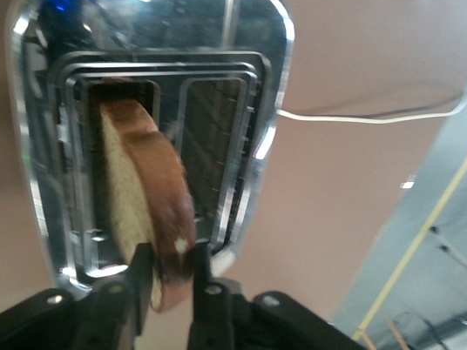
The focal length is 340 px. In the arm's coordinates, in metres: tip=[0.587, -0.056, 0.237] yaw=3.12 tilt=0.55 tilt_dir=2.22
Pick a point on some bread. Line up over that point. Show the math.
Bread: pixel (146, 184)
Going straight down, the gripper lands at: (175, 265)
Gap right in the picture ~ -0.008 m
Gap up in the picture ~ 0.044 m
Picture right, in the arm's axes = (cos(yaw), sin(yaw)) = (cos(3.12), sin(3.12)) = (-1.000, 0.022)
Picture up, in the arm's axes = (-sin(yaw), cos(yaw)) = (-0.022, -1.000)
Move = gap right * picture right + gap up * picture up = -0.008 * (-1.000, 0.022) + 0.044 * (-0.022, -1.000) = (0.007, -0.044) m
Target = tip + move = (0.587, -0.056) + (0.007, -0.044) = (0.594, -0.100) m
Distance to move = sqrt(0.007**2 + (-0.044)**2) = 0.045 m
Lined up before moving (within 0.02 m)? 0.045 >= 0.02, so no
